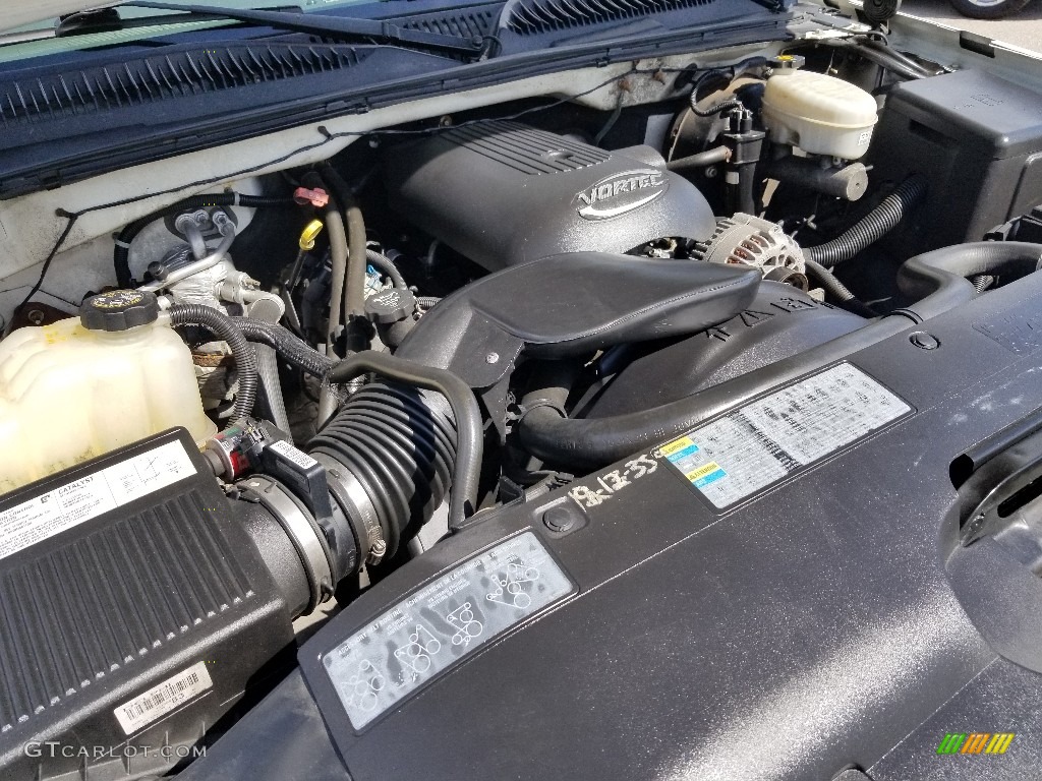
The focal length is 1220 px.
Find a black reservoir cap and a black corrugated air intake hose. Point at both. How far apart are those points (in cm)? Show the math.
Black reservoir cap: pixel (119, 310), depth ≈ 114.9 cm
Black corrugated air intake hose: pixel (402, 444), depth ≈ 105.4 cm
Gap across the image ≈ 30.2 cm
Depth gap = 114.9 - 105.4 = 9.5 cm
Straight-line distance = √(gap across the image² + depth gap²) = √(30.2² + 9.5²) = 31.7 cm
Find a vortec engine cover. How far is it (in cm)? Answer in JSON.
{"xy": [540, 193], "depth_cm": 134.3}
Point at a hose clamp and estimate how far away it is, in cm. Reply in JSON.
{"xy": [295, 533], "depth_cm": 97.9}
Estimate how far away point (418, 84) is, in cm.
142.1
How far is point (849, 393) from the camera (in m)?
1.04
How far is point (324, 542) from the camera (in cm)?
98.9
